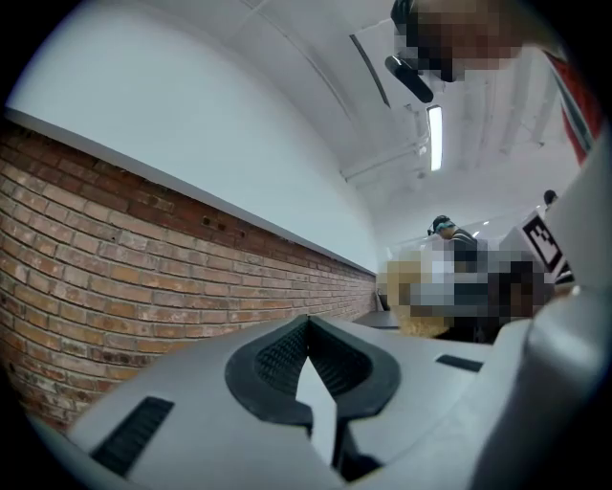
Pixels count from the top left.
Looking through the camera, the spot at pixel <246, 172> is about 662 millimetres away.
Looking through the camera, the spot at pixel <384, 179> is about 2627 millimetres away.
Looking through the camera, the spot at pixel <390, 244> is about 3156 millimetres away.
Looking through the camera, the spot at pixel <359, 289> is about 2053 millimetres away.
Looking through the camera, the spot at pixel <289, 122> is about 1173 millimetres away.
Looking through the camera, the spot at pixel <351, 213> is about 2011 millimetres away.
